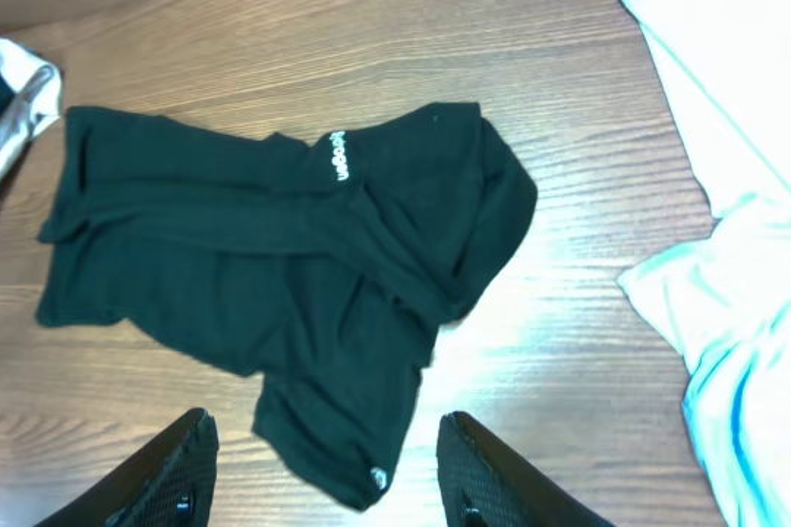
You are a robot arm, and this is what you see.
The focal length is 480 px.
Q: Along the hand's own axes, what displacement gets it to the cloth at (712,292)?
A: 30.6 centimetres right, 10.6 centimetres down, 26.1 centimetres forward.
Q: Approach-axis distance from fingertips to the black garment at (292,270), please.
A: 36.8 centimetres.
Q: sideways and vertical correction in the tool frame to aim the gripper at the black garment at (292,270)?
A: 3.6 centimetres left, 13.9 centimetres down.
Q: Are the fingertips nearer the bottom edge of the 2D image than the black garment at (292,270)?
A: Yes.
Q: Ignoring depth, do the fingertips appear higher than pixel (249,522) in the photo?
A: Yes.
